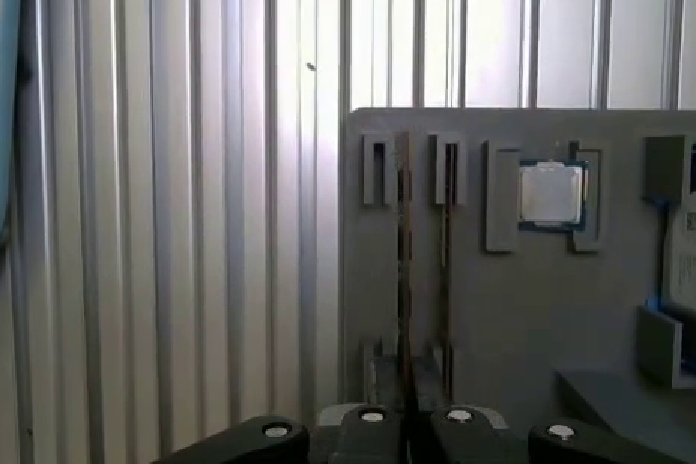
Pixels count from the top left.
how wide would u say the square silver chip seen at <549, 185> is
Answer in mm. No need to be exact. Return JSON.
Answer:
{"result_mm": 33}
